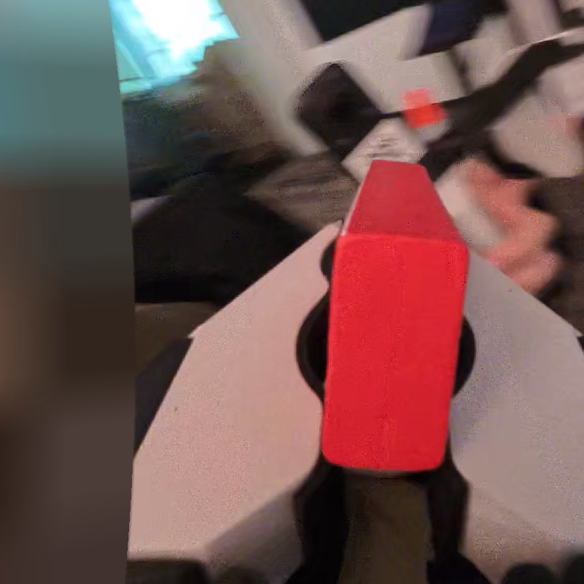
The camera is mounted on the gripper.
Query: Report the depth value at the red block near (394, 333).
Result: It's about 2.6 inches away.
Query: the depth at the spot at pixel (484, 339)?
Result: The depth is 3.5 inches.
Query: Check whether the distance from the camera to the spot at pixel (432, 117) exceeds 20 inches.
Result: Yes.
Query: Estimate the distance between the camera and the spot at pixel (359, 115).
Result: 13.3 inches, roughly.
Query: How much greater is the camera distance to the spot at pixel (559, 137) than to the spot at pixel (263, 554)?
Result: About 6.7 inches.
